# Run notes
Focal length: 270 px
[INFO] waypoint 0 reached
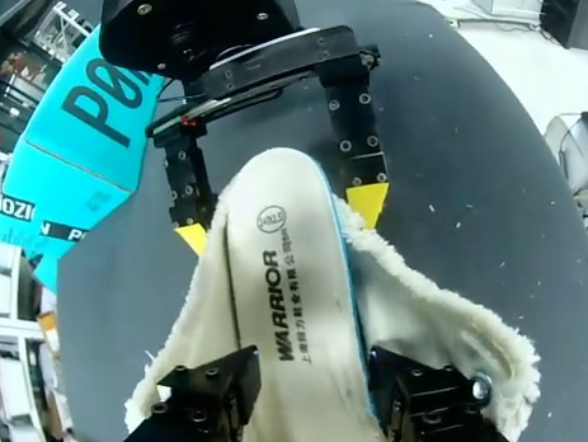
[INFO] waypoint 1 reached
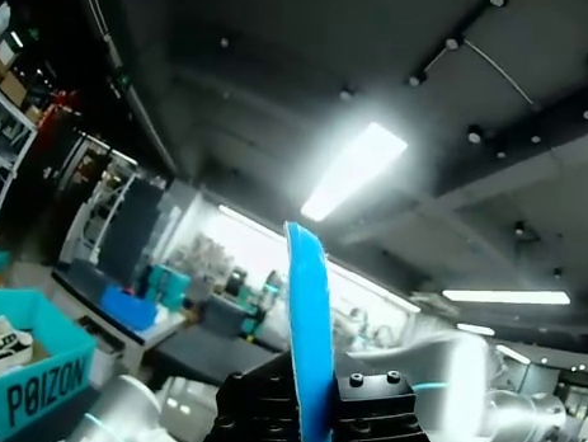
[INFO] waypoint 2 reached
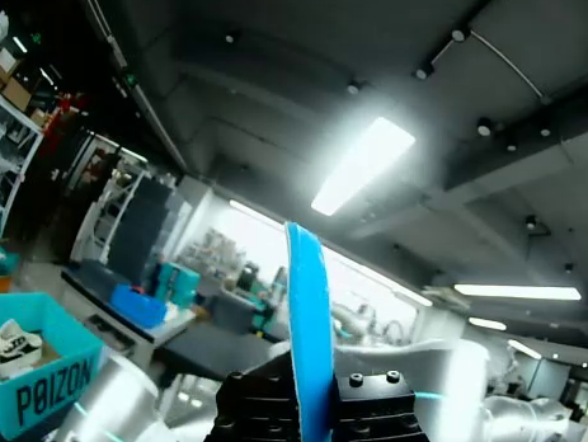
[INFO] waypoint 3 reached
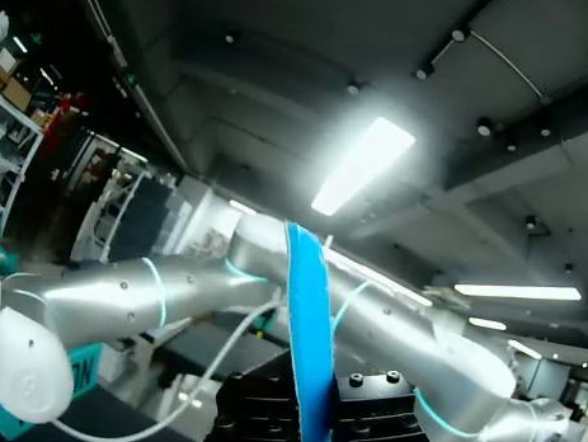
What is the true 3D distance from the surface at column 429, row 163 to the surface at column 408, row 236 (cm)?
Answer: 180.0 cm
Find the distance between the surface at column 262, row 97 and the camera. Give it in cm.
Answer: 300.7 cm
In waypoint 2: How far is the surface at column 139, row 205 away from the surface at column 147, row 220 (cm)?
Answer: 15.2 cm
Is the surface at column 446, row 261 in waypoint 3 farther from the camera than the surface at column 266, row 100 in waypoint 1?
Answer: yes
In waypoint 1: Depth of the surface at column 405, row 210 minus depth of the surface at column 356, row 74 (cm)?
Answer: 86.3 cm
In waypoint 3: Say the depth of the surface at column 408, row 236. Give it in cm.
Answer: 404.1 cm
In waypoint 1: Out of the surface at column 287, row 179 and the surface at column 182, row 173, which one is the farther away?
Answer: the surface at column 182, row 173
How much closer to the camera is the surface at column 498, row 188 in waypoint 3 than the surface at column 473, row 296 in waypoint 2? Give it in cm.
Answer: 243.0 cm
